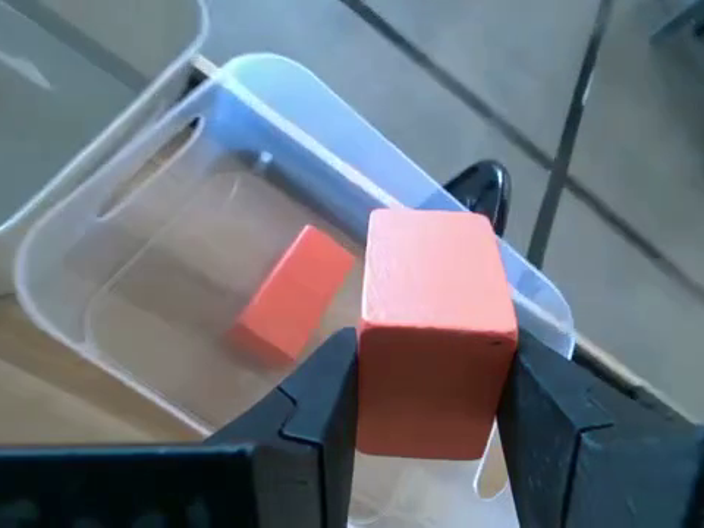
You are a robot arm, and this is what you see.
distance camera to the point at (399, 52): 1.7 m.
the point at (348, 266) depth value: 0.2 m.
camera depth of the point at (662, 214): 2.1 m.
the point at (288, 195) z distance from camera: 0.3 m.
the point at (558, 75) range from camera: 2.1 m.
